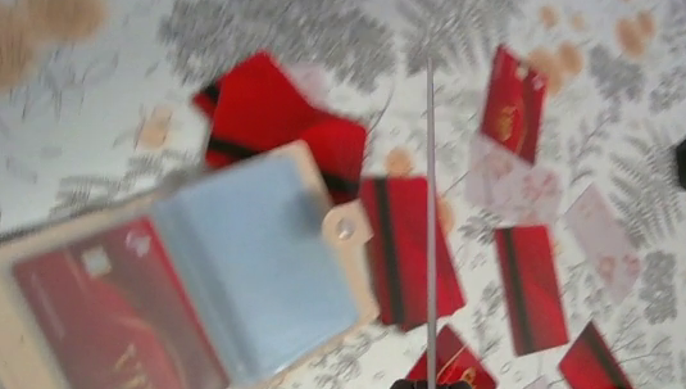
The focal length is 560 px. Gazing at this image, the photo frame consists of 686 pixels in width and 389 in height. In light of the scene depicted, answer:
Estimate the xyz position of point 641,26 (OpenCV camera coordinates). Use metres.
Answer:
(0.298, -0.169, 0.521)

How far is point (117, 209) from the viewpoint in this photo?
263 mm

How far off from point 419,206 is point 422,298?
2.21 inches

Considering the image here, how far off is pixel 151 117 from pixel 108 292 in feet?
0.281

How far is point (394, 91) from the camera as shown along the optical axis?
354mm

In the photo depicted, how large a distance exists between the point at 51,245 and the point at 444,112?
0.236 meters

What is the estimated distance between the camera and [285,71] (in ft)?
1.044

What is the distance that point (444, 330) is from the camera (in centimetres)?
32.5

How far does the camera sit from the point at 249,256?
273 millimetres

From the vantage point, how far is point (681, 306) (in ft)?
1.448

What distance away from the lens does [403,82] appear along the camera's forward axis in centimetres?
35.9

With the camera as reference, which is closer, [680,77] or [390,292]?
[390,292]

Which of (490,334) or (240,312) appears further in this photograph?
(490,334)

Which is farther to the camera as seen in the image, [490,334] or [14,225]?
[490,334]

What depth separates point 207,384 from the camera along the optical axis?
0.253 meters

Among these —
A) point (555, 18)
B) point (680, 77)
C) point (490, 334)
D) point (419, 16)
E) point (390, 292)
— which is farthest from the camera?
point (680, 77)

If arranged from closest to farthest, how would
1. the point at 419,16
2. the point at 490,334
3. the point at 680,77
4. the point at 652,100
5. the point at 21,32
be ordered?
the point at 21,32 < the point at 490,334 < the point at 419,16 < the point at 652,100 < the point at 680,77

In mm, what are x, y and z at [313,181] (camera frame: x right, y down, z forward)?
(-14, -7, 301)

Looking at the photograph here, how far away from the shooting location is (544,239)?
1.255 ft

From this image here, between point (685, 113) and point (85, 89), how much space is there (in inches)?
20.82

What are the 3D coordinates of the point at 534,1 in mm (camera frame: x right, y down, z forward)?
(159, -160, 447)

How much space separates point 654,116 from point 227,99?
0.405 meters

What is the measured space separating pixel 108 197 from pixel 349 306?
4.96 inches
